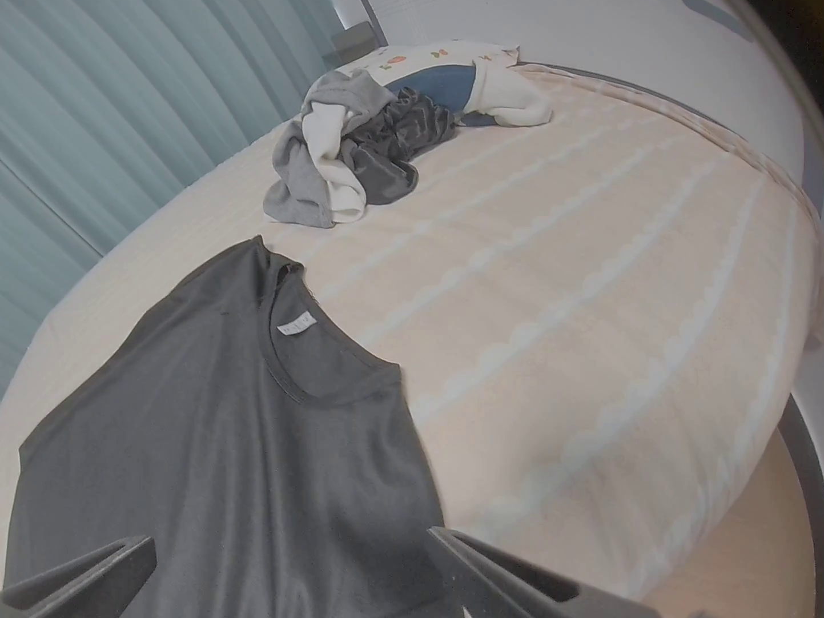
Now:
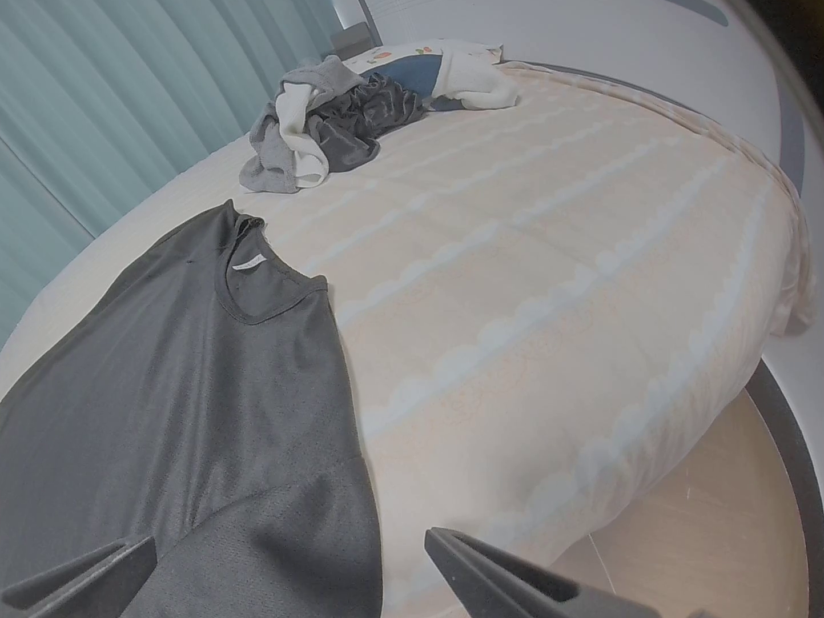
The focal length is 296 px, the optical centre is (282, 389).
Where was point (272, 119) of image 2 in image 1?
[297, 141]
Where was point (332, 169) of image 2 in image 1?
[369, 201]
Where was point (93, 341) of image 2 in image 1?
[120, 393]
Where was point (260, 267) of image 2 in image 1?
[311, 331]
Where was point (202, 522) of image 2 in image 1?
out of view
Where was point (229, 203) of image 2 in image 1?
[258, 239]
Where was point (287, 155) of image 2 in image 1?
[320, 185]
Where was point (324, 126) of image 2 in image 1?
[360, 153]
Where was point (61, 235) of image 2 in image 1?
[68, 253]
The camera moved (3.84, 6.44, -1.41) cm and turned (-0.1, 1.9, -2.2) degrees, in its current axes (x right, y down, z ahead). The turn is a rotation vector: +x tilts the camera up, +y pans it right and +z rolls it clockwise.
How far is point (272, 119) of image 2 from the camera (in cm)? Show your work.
Match in image 1: (297, 141)
Lens distortion: too large to triangulate
Estimated depth ~ 35.9 cm
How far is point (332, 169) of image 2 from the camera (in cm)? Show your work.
Match in image 1: (369, 201)
Lens distortion: too large to triangulate
Estimated depth ~ 32.8 cm
